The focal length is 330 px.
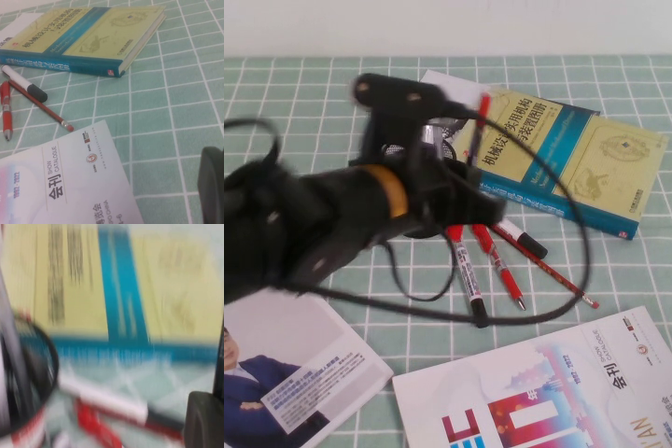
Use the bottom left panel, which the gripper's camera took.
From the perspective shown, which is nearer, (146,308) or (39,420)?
(39,420)

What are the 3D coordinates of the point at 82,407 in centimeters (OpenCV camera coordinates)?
(-2.8, 6.7, 30.5)

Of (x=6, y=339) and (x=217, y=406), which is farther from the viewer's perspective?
(x=6, y=339)

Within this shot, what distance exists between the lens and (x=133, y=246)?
420mm

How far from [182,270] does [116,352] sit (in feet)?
0.495

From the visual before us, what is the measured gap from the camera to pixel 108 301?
355 millimetres

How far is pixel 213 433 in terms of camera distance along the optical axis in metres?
0.086

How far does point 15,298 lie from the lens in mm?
329

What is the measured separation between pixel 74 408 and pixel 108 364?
0.198 feet

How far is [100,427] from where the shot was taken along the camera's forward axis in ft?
0.963

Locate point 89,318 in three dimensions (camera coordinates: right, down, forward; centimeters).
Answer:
(-2.3, -1.8, 33.6)

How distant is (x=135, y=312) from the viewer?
1.166 feet

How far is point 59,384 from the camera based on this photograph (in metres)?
0.310

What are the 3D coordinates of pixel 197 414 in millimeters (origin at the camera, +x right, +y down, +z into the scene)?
(26, 24, 99)

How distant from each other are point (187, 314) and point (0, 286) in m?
0.230

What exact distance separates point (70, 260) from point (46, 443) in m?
0.204

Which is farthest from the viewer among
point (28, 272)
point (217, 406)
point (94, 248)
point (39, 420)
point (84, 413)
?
point (94, 248)

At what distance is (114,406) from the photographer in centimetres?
30.5

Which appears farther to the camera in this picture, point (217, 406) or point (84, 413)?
point (84, 413)

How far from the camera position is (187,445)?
0.115 meters

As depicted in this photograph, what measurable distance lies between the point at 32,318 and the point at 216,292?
22.4 centimetres

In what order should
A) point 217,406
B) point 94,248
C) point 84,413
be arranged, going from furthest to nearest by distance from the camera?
point 94,248
point 84,413
point 217,406

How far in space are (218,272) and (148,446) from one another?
24.9 cm
